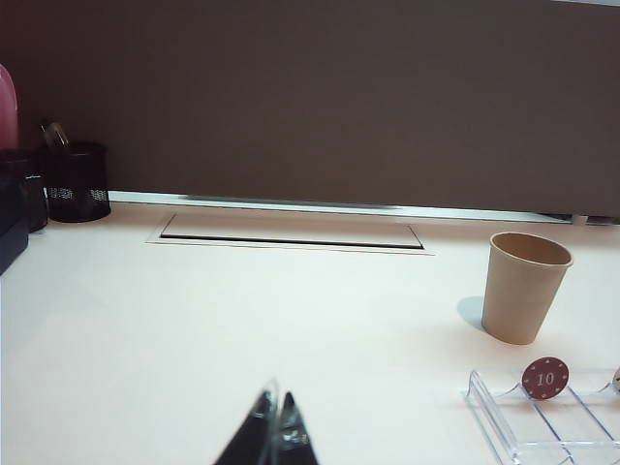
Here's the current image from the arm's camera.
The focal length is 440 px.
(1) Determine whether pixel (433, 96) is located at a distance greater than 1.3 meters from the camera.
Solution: no
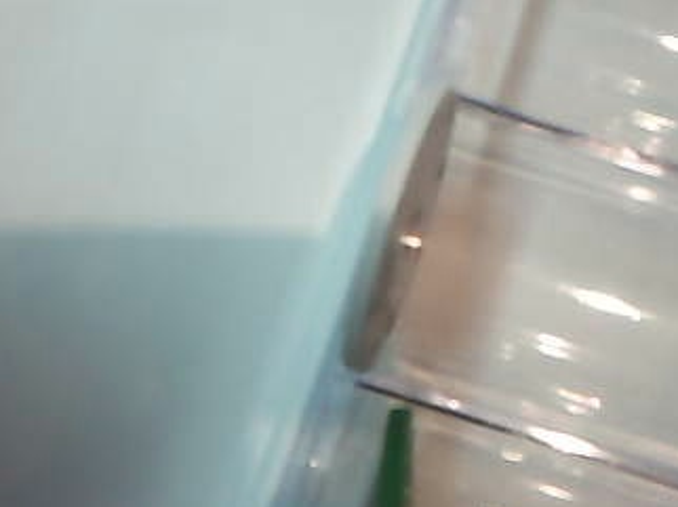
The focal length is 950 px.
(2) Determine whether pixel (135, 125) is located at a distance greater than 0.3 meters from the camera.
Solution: no
